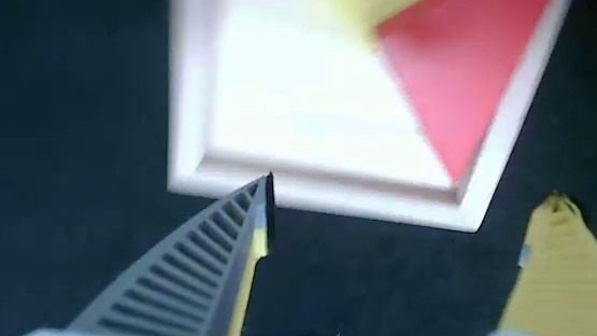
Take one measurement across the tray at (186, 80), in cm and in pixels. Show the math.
Real size ≈ 12.7 cm
Edge pixels: (171, 8), (548, 59)
Size in the image = √((548 - 171)² + (59 - 8)²) = 380 px
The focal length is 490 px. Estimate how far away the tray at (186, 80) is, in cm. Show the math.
Distance = focal length · real size / size in the image = 490 · 12.7 / 380 = 16.4 cm
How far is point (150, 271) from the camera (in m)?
0.091
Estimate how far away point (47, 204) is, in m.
0.204
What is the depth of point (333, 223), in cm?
20.5
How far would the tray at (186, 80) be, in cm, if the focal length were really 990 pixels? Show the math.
Distance = focal length · real size / size in the image = 990 · 12.7 / 380 = 33.1 cm
